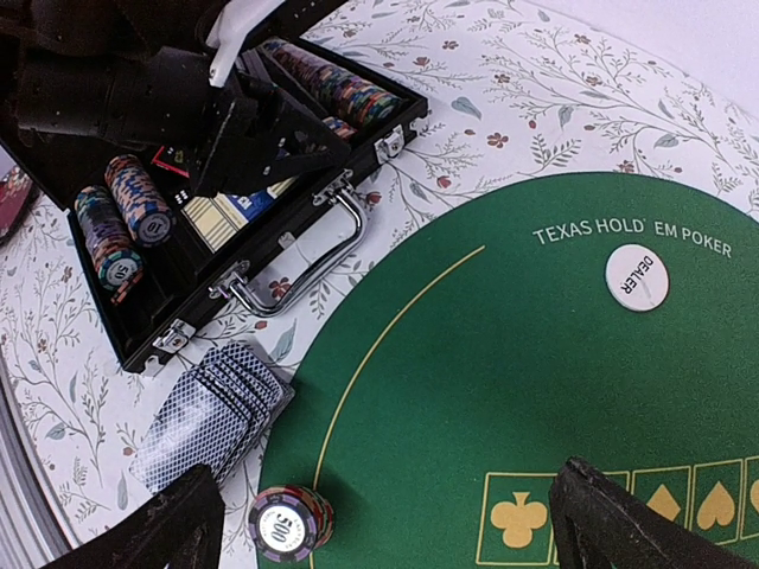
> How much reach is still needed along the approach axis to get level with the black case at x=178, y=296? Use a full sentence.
The gripper's remaining advance to be level with the black case at x=178, y=296 is 15.4 cm.
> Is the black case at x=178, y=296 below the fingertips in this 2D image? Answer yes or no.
No.
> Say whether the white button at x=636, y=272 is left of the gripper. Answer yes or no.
no
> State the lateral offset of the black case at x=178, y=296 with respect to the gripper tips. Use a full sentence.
Laterally, the black case at x=178, y=296 lies away from the gripper tips by 13.4 cm left.
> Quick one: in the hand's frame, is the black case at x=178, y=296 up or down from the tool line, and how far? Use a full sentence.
In the gripper's frame, the vertical correction needed to align with the black case at x=178, y=296 is 2.5 cm down.
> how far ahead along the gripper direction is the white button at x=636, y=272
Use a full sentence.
Depth-wise, along the approach, the white button at x=636, y=272 lies in front of the fingers by 15.1 cm.
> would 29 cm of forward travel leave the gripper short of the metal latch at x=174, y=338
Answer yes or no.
no
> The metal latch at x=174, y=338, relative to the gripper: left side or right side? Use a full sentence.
From the hand's current position, the metal latch at x=174, y=338 is to the left.
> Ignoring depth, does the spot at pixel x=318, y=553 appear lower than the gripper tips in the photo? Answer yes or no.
Yes.
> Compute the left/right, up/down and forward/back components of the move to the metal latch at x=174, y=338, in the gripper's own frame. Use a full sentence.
The hand-frame displacement from the fingertips to the metal latch at x=174, y=338 is 14.1 cm left, 5.3 cm down and 14.7 cm forward.
